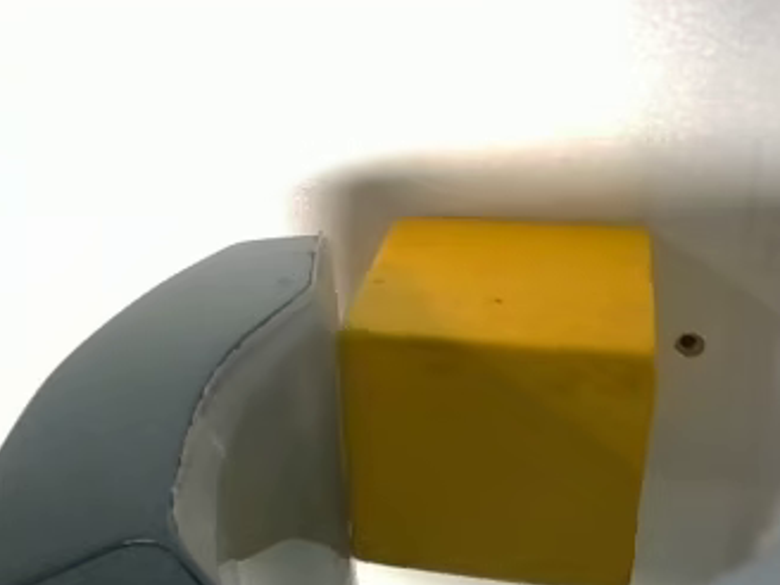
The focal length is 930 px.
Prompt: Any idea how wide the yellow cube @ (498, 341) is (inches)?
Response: About 1.5 in.

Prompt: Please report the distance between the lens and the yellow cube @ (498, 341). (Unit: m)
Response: About 0.114 m.

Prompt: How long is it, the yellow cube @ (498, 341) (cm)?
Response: About 5.4 cm.

